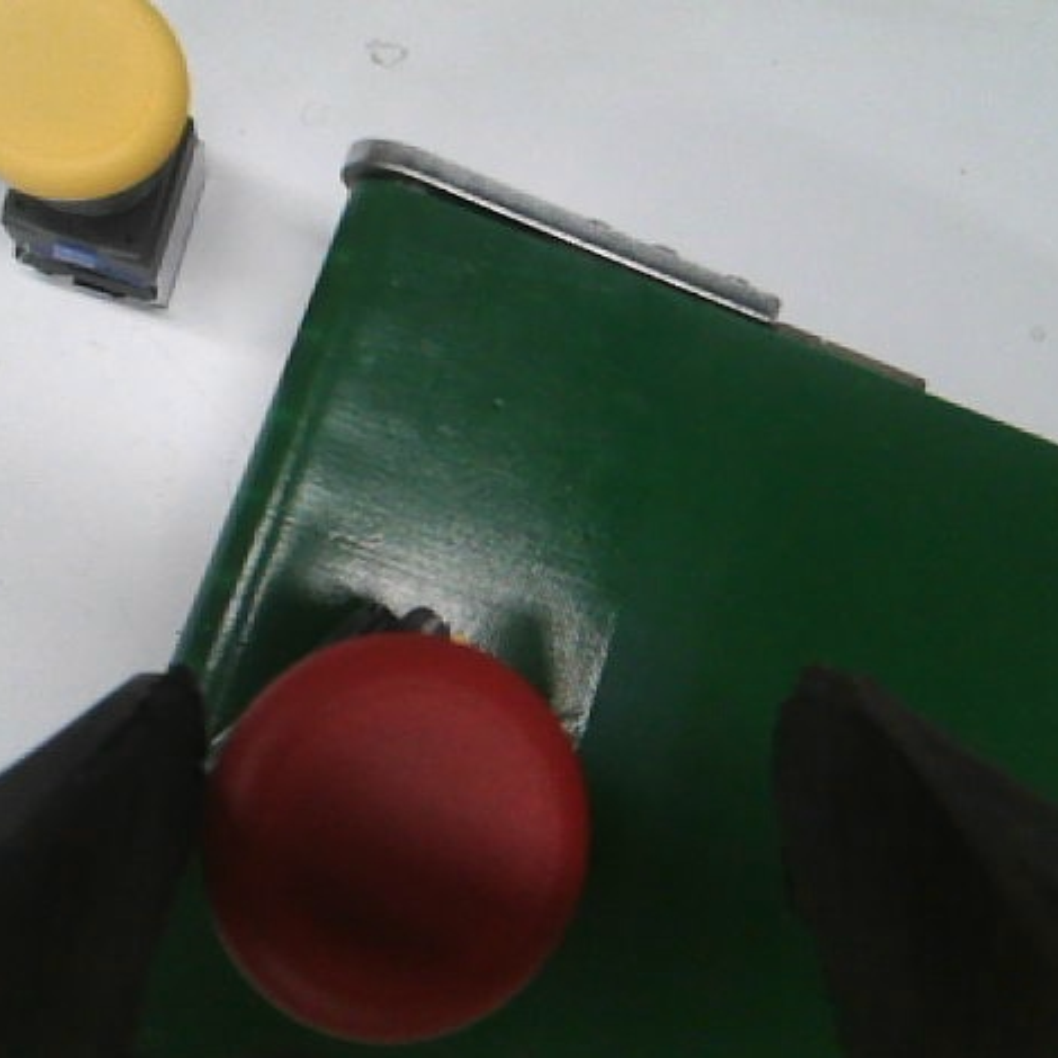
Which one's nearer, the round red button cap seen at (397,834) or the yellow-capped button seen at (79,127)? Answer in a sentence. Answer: Of the round red button cap seen at (397,834) and the yellow-capped button seen at (79,127), the camera is closer to the round red button cap.
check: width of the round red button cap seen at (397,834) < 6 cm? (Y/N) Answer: Y
